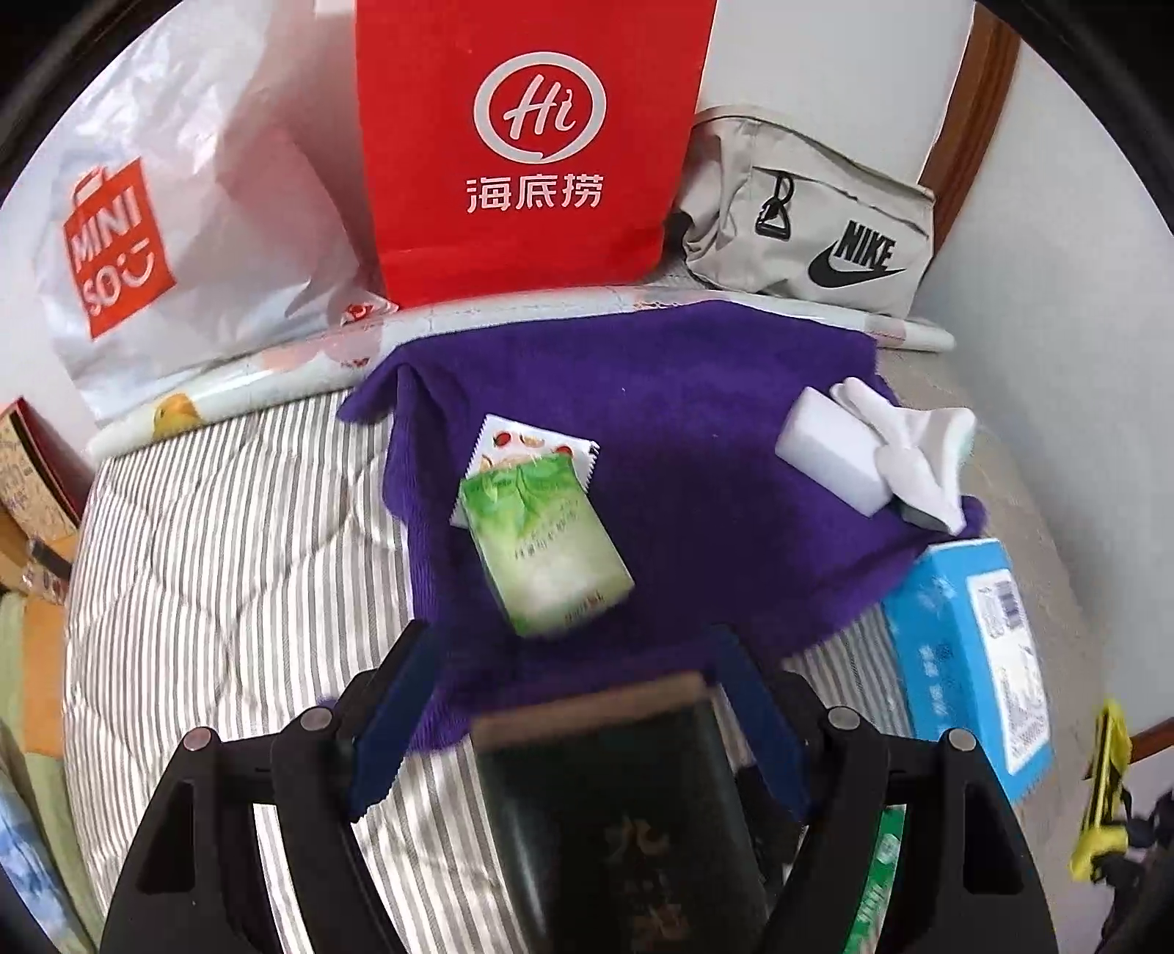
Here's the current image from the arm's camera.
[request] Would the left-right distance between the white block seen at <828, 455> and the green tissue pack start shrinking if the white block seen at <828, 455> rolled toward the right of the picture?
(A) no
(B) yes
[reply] A
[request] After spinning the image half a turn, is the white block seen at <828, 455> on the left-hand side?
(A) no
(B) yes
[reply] B
